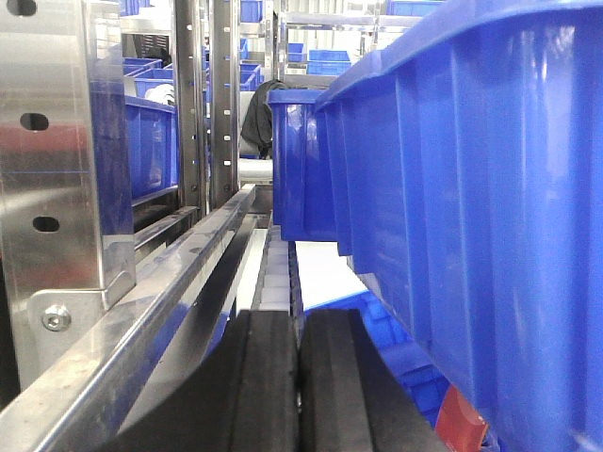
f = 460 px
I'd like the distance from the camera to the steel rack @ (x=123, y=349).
Approximately 233 mm

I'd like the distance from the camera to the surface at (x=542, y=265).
Approximately 156 mm

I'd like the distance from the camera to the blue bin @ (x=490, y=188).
Approximately 172 mm

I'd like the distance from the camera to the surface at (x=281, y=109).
Approximately 547 mm

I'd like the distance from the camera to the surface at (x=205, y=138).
Approximately 890 mm

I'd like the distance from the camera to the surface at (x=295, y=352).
Approximately 94 mm

